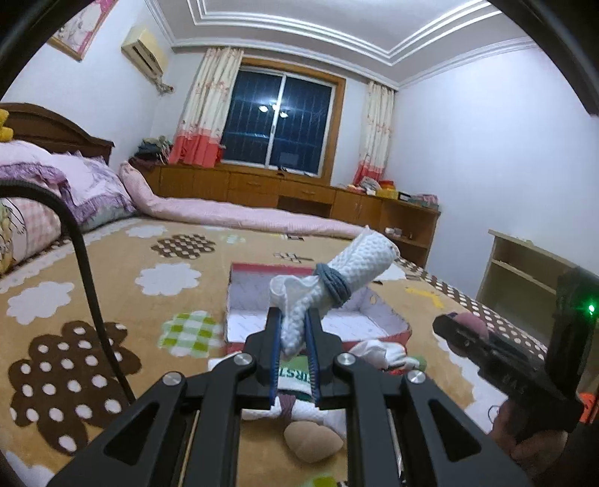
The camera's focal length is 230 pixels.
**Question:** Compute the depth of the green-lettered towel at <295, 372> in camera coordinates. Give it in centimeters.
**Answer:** 23.3

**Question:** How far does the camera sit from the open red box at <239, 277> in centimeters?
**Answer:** 39.8

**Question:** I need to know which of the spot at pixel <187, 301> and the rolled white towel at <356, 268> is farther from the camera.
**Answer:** spot at pixel <187, 301>

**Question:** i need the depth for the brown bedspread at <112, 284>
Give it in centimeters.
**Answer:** 39.2

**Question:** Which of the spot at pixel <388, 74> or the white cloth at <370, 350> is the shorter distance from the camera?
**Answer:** white cloth at <370, 350>

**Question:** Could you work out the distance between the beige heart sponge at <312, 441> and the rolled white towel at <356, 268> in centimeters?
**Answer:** 15.7

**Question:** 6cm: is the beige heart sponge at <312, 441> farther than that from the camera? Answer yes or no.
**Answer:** yes

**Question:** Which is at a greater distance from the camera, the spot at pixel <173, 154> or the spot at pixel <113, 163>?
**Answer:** spot at pixel <173, 154>

